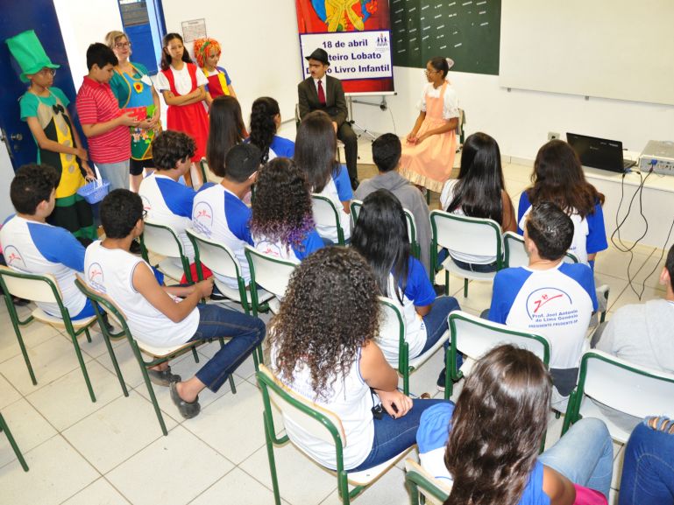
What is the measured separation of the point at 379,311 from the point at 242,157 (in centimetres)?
162

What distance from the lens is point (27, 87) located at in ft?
14.9

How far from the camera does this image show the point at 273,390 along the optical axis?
2.02 m

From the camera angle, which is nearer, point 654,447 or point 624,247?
point 654,447

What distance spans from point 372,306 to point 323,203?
1.86 meters

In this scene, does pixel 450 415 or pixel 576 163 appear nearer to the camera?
pixel 450 415

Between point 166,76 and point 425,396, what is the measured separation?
4.07m

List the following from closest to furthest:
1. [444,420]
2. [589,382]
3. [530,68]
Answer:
[444,420] → [589,382] → [530,68]

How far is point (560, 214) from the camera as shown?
242cm

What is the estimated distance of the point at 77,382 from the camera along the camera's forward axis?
350 cm

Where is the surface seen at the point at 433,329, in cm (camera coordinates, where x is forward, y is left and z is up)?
(286, -47, -38)

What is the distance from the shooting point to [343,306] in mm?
1884

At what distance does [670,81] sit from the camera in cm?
502

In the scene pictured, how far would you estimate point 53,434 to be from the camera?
3.09 m

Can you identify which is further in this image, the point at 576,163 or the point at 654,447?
the point at 576,163

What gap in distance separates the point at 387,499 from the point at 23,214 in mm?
2398

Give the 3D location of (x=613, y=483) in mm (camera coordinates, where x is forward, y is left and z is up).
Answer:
(2571, -1220, -1023)

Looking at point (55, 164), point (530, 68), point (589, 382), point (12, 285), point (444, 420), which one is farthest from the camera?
point (530, 68)

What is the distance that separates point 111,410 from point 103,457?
364 mm

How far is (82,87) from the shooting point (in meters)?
4.55

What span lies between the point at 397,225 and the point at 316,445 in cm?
101

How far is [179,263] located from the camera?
149 inches

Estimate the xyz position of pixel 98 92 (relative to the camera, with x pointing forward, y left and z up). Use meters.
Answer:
(4.57, 1.87, 1.26)
